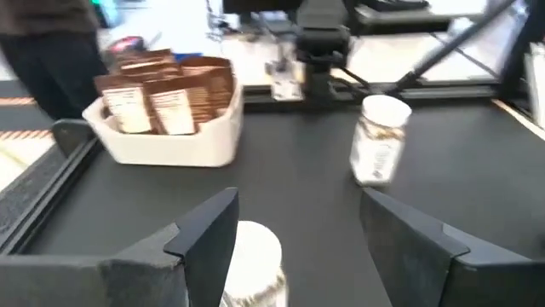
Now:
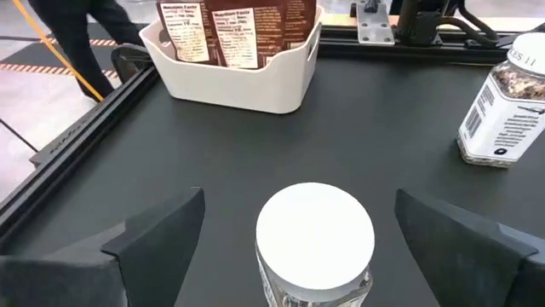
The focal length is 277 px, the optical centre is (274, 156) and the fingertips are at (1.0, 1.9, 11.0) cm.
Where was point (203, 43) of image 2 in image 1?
[144, 117]
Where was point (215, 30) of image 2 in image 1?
[153, 107]
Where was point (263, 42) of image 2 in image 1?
[196, 112]
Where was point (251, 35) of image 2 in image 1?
[185, 108]
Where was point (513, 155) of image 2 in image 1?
[385, 177]
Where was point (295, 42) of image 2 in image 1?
[221, 107]
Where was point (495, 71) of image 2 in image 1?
[360, 121]
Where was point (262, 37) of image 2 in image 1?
[195, 109]
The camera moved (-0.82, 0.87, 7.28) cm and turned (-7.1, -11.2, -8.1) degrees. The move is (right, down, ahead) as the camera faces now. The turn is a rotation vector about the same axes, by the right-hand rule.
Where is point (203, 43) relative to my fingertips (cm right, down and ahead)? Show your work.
In image 1: (144, 117)
Lens distortion: small
Corrected for the turn = (144, 117) rotated by (7.1, 11.2, 8.1) degrees = (211, 71)
Parallax in y = 71 − 43 = 28 px
Pixels from centre = 71 − 156 = -85 px
Depth = (focal length × move down − pixels from centre × move ahead) ÷ parallax = (277 × 0.87 − (-85) × 7.28) ÷ 28 = (240.99 − (-618.8)) ÷ 28 = 859.79 ÷ 28 = 30.7 cm
Right of the camera ≈ -7.9 cm
Down from the camera ≈ -12.7 cm
From the fingertips = (right, down, depth) − fingertips = (-7.9, -12.7, 30.7) − (1.0, 1.9, 11.0) = (-8.9, -14.6, 19.7) cm
Between the fingers? no
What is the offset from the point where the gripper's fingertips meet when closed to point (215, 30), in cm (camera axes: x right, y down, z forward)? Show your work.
In image 1: (153, 107)
Lens distortion: small
Corrected for the turn = (153, 107) rotated by (7.1, 11.2, 8.1) degrees = (220, 62)
Parallax in y = 62 − 30 = 32 px
Pixels from centre = 62 − 156 = -94 px
Depth = (focal length × move down − pixels from centre × move ahead) ÷ parallax = (277 × 0.87 − (-94) × 7.28) ÷ 32 = (240.99 − (-684.32)) ÷ 32 = 925.31 ÷ 32 = 28.9 cm
Right of the camera ≈ -6.2 cm
Down from the camera ≈ -13.3 cm
From the fingertips = (right, down, depth) − fingertips = (-6.2, -13.3, 28.9) − (1.0, 1.9, 11.0) = (-7.2, -15.2, 17.9) cm
Between the fingers? no
